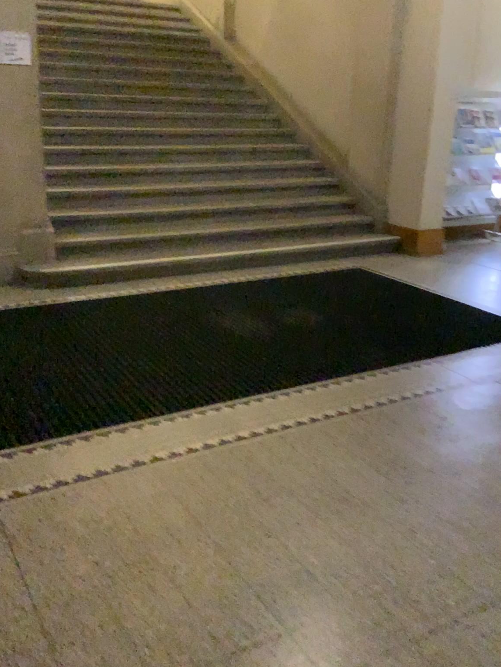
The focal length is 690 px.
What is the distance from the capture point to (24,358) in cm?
377

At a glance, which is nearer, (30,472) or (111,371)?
(30,472)

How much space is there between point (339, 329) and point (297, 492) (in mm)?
1921

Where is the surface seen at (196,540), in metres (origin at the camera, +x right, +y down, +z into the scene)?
(-0.18, 0.69, 2.34)

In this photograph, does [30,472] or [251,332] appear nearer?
[30,472]

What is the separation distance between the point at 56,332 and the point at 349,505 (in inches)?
91.6

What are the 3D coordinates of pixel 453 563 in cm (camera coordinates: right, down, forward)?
(66, 74, 228)

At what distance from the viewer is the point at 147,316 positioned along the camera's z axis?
4.59 m

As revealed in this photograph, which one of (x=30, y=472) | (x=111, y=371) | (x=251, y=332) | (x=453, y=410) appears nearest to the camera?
(x=30, y=472)

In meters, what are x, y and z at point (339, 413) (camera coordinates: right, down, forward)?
(0.42, 0.38, 3.31)

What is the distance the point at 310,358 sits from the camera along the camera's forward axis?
3949 millimetres

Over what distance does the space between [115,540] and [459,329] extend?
115 inches

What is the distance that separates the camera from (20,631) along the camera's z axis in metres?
1.93

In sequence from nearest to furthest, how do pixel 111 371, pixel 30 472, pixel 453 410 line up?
pixel 30 472
pixel 453 410
pixel 111 371

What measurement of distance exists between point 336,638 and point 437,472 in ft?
3.44

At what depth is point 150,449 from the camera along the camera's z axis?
9.55 ft

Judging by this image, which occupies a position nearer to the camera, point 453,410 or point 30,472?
point 30,472

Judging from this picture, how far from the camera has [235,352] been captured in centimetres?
402

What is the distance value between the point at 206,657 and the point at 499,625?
0.85 metres

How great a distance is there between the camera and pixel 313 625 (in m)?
1.99

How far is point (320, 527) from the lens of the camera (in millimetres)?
2437

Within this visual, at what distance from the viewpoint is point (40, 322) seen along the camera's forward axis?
14.3ft

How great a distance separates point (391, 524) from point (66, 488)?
1200mm
